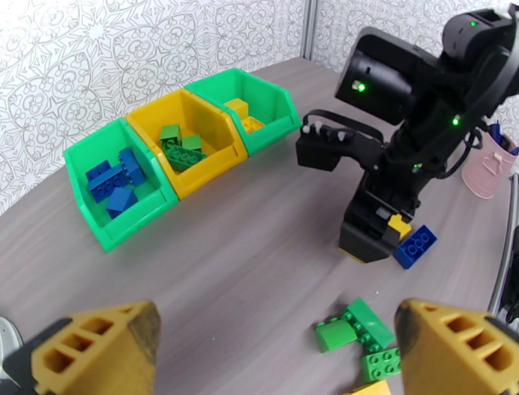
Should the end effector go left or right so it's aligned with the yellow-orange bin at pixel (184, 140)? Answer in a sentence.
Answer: Relative to the gripper, the yellow-orange bin at pixel (184, 140) is on the left.
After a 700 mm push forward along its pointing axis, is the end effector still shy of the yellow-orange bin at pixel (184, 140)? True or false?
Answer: False.
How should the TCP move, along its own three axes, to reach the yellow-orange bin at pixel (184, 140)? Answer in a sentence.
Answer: Measured from the fingertips in the tool frame, the yellow-orange bin at pixel (184, 140) lies 145 mm to the left, 44 mm down and 365 mm forward.
